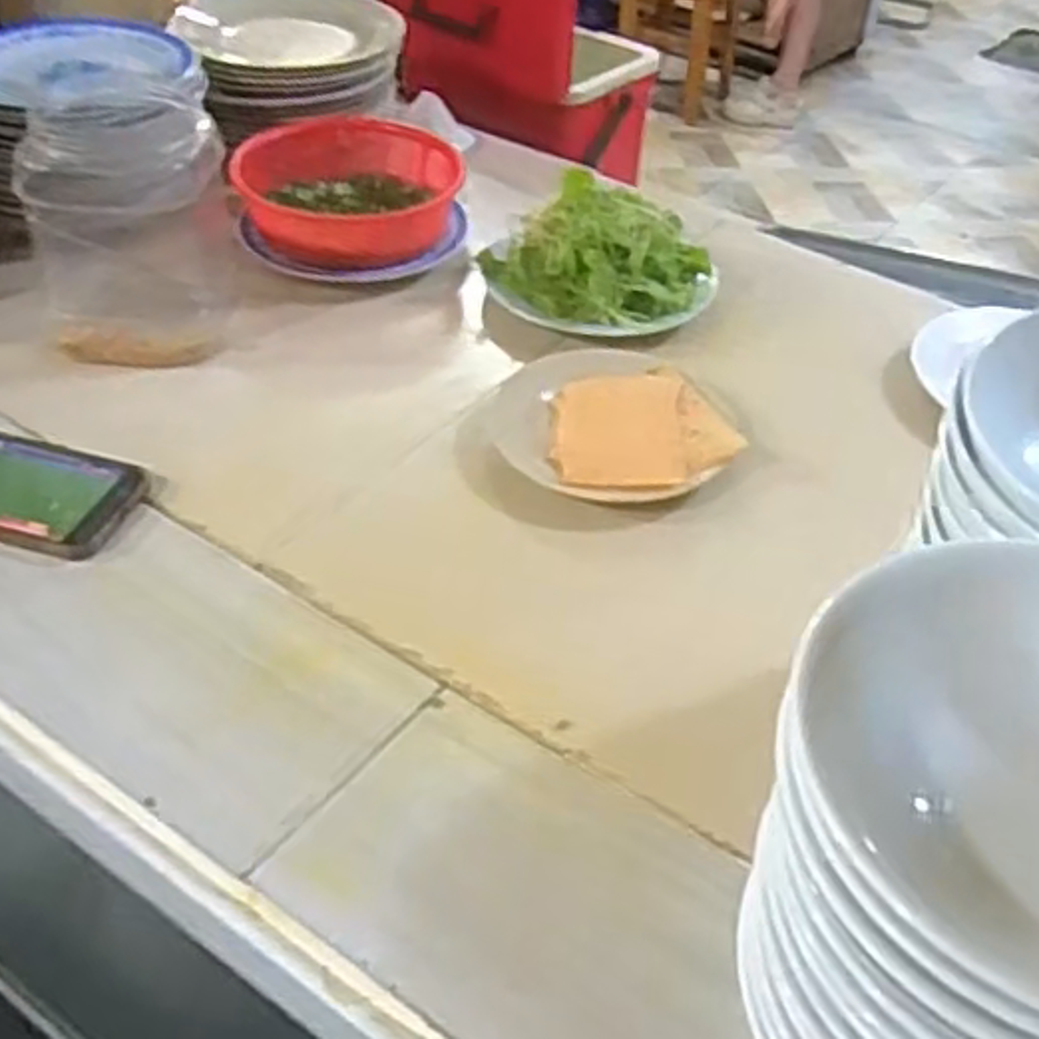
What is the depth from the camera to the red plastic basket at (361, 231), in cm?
104.4
